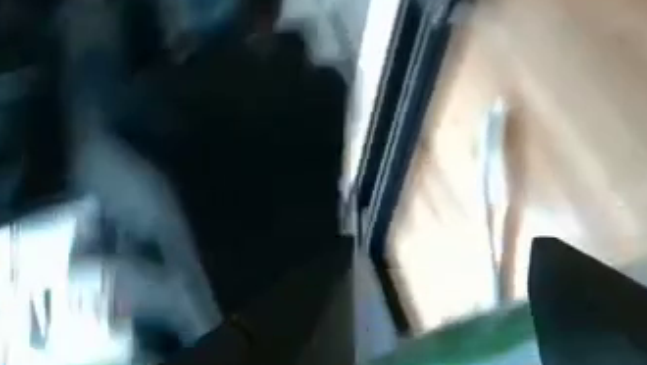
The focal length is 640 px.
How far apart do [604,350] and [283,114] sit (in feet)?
0.284

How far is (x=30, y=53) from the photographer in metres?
0.160

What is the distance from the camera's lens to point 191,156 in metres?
0.136

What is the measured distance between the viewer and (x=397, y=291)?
69.0 cm

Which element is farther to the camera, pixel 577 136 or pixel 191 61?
pixel 577 136

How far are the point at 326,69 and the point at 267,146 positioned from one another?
2.2 centimetres

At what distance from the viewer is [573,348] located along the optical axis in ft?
0.274

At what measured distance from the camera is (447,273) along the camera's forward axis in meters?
0.564

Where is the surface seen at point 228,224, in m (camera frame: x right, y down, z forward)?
(-0.019, 0.008, 0.133)

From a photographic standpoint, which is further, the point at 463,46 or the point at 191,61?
the point at 463,46

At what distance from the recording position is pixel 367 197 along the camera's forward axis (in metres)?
0.705

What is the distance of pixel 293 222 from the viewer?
0.136 metres

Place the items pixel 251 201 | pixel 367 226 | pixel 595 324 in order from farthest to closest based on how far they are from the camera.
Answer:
pixel 367 226 → pixel 251 201 → pixel 595 324

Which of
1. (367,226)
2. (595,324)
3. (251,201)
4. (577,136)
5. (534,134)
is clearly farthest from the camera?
(367,226)

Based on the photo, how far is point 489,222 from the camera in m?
0.476

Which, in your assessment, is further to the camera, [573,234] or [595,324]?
[573,234]

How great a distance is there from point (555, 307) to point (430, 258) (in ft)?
1.686

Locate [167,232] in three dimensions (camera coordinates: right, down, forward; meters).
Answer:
(-0.031, 0.010, 0.133)

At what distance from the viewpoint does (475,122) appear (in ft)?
1.625

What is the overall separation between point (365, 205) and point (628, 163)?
404mm

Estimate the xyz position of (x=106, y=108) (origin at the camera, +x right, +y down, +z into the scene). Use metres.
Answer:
(-0.045, -0.016, 0.139)

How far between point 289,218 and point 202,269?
20 millimetres

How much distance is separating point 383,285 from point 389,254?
1.59 inches
